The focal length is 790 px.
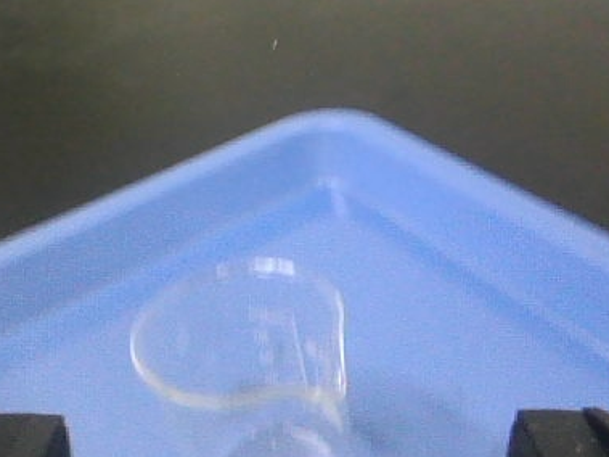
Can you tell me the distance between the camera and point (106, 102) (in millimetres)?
512

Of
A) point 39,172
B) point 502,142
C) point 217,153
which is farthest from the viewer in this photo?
point 39,172

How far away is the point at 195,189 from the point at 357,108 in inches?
5.53

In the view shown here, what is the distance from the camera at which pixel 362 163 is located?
0.37 m

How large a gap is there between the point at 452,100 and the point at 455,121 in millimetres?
26

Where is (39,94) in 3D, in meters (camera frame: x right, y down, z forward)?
(-0.178, -0.090, 0.535)

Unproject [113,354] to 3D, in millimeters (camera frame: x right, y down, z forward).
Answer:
(-76, 50, 315)

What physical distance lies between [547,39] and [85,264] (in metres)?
0.33

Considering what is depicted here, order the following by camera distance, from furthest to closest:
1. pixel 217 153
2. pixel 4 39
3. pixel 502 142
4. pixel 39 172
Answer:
pixel 4 39
pixel 39 172
pixel 502 142
pixel 217 153

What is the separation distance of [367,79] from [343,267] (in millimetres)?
184

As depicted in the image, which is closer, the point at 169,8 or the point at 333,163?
the point at 333,163

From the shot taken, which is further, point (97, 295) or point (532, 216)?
point (97, 295)

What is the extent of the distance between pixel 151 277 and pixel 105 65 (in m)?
0.26

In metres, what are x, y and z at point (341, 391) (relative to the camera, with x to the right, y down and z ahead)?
(0.013, 0.059, 0.286)

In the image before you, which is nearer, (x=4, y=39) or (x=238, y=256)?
(x=238, y=256)

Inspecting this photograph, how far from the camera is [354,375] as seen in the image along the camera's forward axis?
0.960ft

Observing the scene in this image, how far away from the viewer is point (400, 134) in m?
0.37

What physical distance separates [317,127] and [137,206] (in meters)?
0.09

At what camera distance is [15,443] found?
0.330 feet

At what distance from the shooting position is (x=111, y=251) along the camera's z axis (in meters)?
0.34

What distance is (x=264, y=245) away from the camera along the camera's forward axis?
36.1cm

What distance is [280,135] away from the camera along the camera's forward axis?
379 mm

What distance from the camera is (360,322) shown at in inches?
12.38
